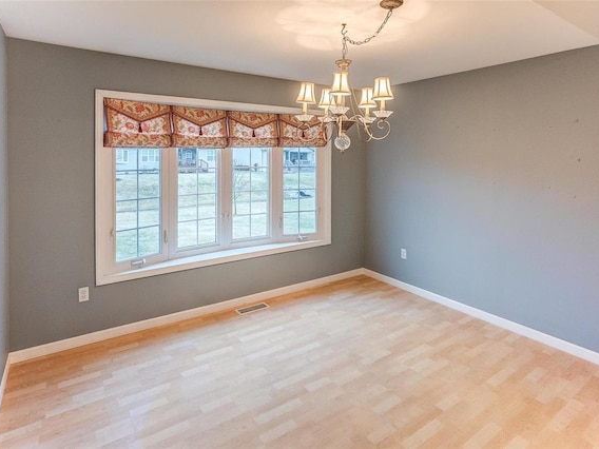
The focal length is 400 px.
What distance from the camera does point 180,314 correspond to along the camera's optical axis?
388 cm

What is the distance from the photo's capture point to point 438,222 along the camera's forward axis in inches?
169

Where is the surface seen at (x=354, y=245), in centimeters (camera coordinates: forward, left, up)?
(521, -72, -27)

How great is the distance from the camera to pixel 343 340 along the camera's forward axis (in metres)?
3.46

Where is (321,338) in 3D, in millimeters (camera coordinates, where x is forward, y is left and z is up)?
(3495, -189, -993)

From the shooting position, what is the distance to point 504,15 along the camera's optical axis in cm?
238

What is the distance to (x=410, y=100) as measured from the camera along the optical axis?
444cm

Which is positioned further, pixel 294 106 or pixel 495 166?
pixel 294 106

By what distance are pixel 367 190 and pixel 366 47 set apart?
231cm

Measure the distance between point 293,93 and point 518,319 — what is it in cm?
318

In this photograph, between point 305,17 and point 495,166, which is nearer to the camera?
point 305,17

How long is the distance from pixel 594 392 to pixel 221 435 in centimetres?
248

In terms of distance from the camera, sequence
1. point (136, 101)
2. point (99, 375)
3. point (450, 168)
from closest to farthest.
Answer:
point (99, 375) < point (136, 101) < point (450, 168)

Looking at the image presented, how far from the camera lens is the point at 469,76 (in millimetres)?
3841

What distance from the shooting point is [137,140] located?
348 cm

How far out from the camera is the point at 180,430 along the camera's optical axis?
2.33 metres

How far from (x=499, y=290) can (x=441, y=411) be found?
172cm

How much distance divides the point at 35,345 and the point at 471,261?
391 centimetres

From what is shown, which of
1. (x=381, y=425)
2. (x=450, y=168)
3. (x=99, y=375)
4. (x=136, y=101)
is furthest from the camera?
(x=450, y=168)

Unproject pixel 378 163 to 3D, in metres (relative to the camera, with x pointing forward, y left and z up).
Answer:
(4.96, -0.97, 0.75)

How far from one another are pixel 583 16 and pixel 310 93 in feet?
5.64

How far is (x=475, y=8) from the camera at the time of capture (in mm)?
2302

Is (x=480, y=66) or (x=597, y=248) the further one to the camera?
(x=480, y=66)
